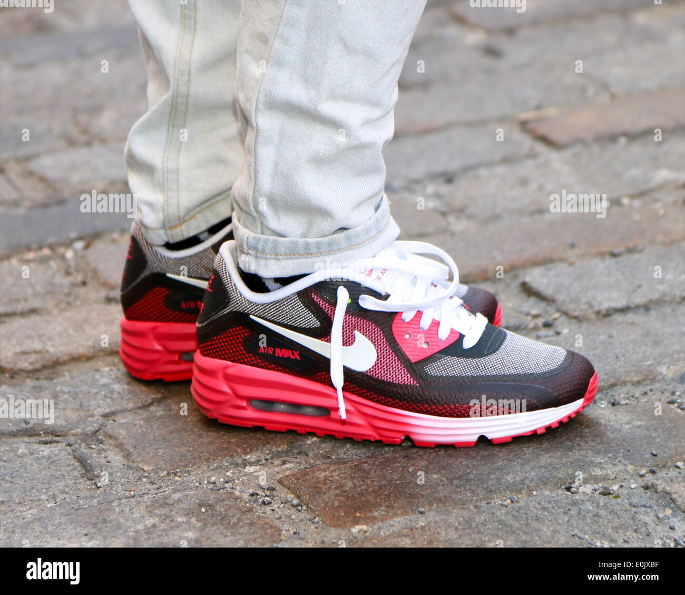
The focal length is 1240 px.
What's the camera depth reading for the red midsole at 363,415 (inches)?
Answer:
~34.7 inches
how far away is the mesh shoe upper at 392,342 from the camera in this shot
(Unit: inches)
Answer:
~34.3 inches
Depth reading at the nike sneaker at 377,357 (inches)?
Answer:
~34.2 inches
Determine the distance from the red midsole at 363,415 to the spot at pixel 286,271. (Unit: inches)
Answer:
~4.7 inches
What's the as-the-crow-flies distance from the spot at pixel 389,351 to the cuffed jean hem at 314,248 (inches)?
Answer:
~3.7 inches
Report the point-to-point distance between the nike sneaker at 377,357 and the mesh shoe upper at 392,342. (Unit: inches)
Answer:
~0.6 inches
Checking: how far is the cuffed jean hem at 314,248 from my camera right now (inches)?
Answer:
~32.8 inches
